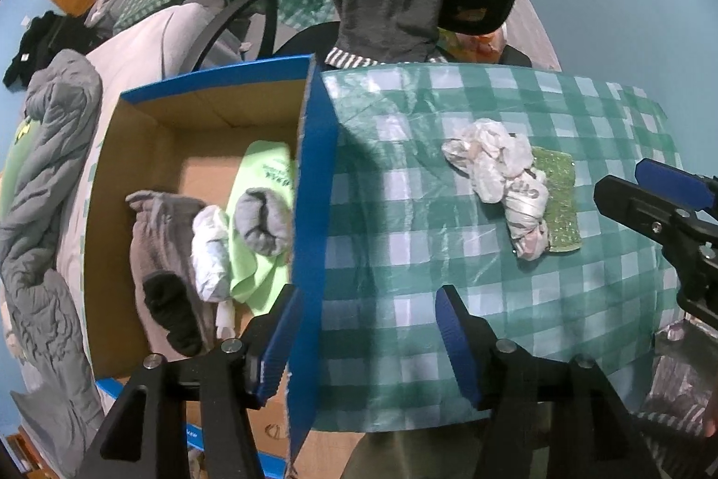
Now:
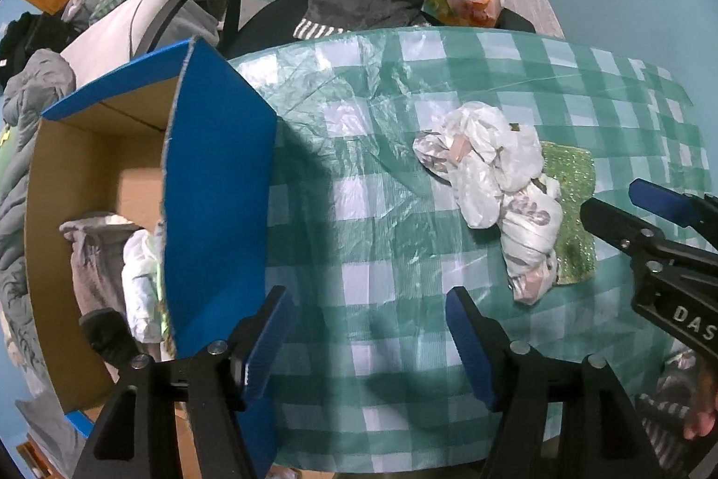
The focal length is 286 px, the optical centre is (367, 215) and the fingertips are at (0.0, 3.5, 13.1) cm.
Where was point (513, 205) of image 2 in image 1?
[512, 186]
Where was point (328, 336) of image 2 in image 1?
[376, 292]
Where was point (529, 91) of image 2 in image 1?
[524, 111]
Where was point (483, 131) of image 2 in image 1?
[491, 138]
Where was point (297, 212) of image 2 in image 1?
[354, 194]
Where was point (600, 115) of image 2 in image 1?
[579, 128]
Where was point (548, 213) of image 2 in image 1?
[537, 191]
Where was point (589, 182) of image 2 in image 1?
[571, 177]
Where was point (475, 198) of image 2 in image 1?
[486, 181]
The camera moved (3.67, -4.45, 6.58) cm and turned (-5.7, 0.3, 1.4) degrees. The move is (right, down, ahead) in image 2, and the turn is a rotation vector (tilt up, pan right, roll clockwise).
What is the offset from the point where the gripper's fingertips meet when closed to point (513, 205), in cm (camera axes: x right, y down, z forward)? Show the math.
Match in image 1: (512, 186)
Lens distortion: significant, but it mostly cancels in the depth
With the camera's turn undone = (512, 186) rotated by (5.7, -0.3, -1.4) degrees = (511, 153)
Disparity in y = 153 - 205 = -52 px
Pixels from centre = 153 - 215 = -62 px
Depth = (focal length * move down - pixels from centre * move ahead) / disparity = (286 * (-4.45) - (-62) * 6.58) / (-52) = (-1272.7 - (-407.96)) / (-52) = -864.74 / (-52) = 16.6 cm
Right of the camera ~ 9.3 cm
Down from the camera ~ -0.7 cm
Offset = (right, down, depth) - fingertips = (9.3, -0.7, 16.6) - (0.0, 3.5, 13.1) = (9.3, -4.2, 3.5) cm
Would closing now pinch that exact spot? no
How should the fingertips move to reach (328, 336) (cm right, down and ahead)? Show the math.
Match in image 1: (376, 292)
Lens distortion: too large to triangulate
Depth ~ 19.6 cm
Right of the camera ~ -2.9 cm
Down from the camera ~ 8.8 cm
Offset = (right, down, depth) - fingertips = (-2.9, 8.8, 19.6) - (0.0, 3.5, 13.1) = (-2.9, 5.3, 6.5) cm
Would closing now pinch that exact spot? no
